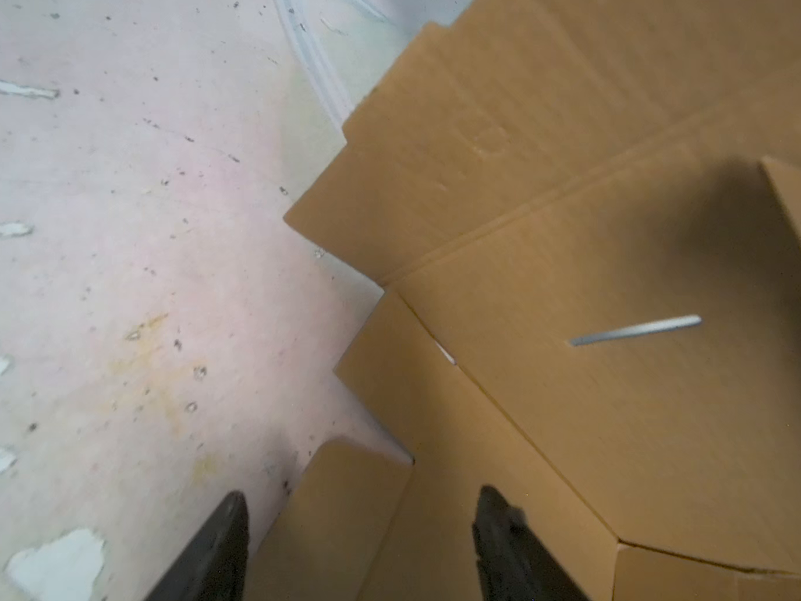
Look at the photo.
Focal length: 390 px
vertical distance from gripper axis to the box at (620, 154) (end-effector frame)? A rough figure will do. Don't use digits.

Up by seven centimetres.

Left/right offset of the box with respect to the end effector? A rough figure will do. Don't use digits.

Right by six centimetres.

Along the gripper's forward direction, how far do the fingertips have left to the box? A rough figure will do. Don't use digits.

Three centimetres.

